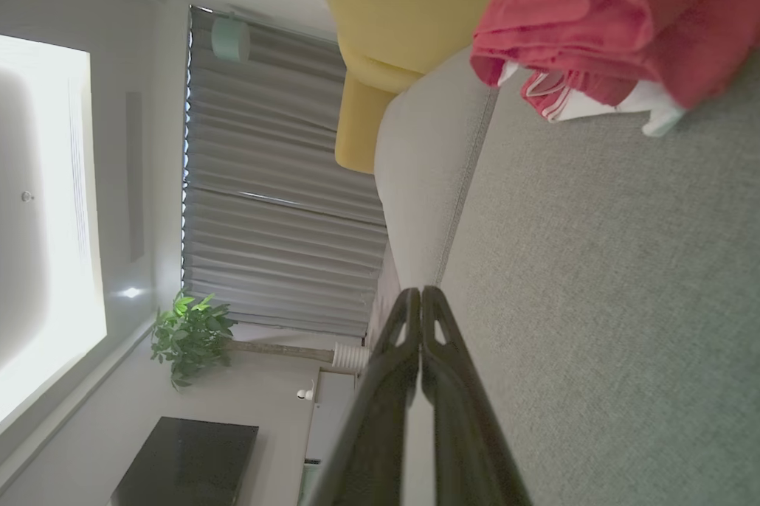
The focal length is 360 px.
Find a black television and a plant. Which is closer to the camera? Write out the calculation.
Black television: pixel (188, 462), depth ~ 233.5 cm
Plant: pixel (192, 332), depth ~ 309.8 cm
Comparison: 233.5 < 309.8
Answer: black television
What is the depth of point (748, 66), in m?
0.122
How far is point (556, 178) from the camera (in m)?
0.221
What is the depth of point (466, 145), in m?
0.562
